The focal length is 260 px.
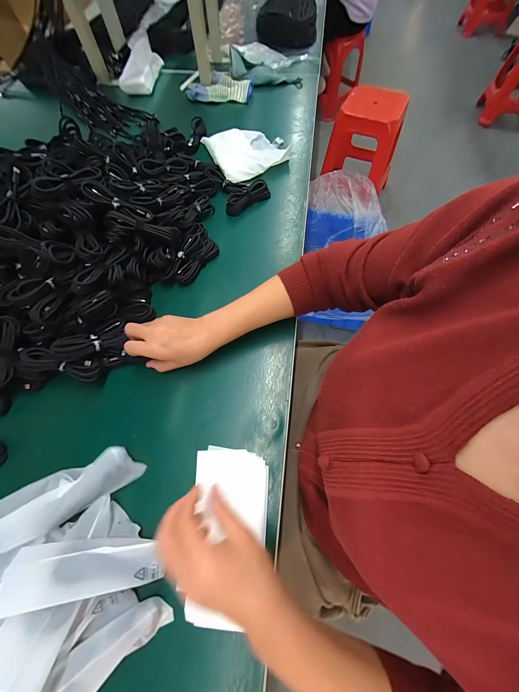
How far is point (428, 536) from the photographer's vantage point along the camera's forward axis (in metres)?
0.165

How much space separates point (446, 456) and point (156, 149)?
71.4 cm

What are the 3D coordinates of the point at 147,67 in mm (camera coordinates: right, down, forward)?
(-318, -792, 730)

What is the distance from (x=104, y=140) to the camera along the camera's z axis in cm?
58.0

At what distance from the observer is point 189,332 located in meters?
0.372

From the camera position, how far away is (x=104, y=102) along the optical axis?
721 millimetres

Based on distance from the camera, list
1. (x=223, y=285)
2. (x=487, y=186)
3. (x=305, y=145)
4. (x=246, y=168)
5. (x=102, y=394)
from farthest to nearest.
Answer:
(x=305, y=145) > (x=246, y=168) > (x=223, y=285) > (x=102, y=394) > (x=487, y=186)

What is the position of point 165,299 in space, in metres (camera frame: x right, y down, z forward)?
(-0.182, -0.091, 0.498)

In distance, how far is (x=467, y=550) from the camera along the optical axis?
0.489 feet

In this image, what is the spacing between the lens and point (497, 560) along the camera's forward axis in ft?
0.455

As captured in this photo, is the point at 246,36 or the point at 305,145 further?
the point at 246,36

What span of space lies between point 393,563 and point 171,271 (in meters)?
0.480

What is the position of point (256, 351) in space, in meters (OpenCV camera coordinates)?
(-0.005, 0.009, 0.425)

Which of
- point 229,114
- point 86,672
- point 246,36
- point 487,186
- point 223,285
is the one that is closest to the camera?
point 487,186

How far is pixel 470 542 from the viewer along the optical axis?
0.149 meters

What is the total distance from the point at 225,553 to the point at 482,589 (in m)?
0.182

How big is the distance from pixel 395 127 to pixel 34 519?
2177mm

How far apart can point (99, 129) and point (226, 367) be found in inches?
31.09

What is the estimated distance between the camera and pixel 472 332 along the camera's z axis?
0.575ft

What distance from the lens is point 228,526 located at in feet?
0.820

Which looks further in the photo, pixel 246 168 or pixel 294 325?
pixel 246 168

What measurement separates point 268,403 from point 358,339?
0.584 ft

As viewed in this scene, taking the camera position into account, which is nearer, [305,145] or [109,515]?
[109,515]
